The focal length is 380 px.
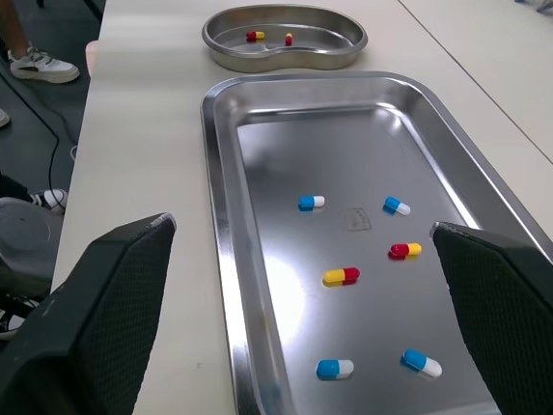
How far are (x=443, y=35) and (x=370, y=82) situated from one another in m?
0.20

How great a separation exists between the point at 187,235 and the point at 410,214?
0.524 ft

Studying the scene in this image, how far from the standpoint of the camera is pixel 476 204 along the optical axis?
272mm

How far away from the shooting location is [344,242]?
252 millimetres

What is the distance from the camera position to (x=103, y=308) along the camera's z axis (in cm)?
6.0

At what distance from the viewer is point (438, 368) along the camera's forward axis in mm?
201

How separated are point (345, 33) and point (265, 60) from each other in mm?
118

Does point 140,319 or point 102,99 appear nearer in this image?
point 140,319

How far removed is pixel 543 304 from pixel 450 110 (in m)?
0.34

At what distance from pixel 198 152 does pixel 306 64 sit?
160 millimetres

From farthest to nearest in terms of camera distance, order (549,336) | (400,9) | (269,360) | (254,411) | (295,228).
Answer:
1. (400,9)
2. (295,228)
3. (269,360)
4. (254,411)
5. (549,336)

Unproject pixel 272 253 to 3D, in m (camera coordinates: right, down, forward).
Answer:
(-0.003, 0.030, 0.242)

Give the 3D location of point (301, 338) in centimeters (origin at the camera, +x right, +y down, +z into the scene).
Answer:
(1.4, 7.3, 20.8)

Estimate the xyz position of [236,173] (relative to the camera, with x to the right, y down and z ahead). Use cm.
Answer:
(-3.0, -2.5, 28.0)

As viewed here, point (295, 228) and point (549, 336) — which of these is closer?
point (549, 336)

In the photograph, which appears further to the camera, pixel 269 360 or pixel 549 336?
pixel 269 360

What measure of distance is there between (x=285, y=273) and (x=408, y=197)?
0.388ft

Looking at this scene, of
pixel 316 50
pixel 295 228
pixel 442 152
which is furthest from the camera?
pixel 316 50

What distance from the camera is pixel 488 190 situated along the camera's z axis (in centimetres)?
26.6

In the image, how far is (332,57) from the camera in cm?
36.9

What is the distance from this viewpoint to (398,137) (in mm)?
328

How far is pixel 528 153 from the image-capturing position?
0.33m

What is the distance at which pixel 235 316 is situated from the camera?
189 mm
